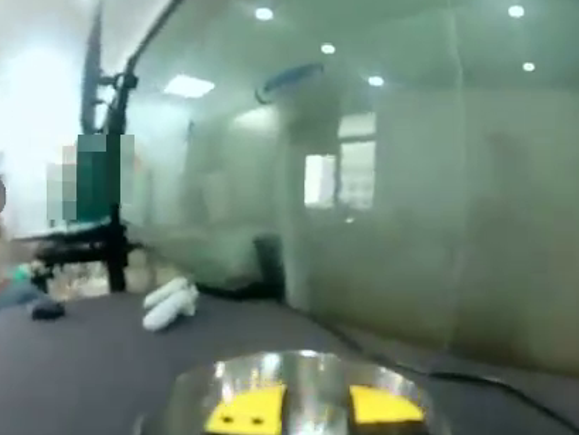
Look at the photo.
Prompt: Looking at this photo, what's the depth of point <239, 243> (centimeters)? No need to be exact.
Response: around 86 cm

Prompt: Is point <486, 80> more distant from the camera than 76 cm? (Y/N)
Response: N

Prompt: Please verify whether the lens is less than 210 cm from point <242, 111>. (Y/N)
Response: Y

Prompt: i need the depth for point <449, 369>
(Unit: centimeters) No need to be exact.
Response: around 34 cm

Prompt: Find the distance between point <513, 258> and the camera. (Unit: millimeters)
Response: around 350 mm

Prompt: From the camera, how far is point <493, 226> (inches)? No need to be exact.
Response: around 15 in

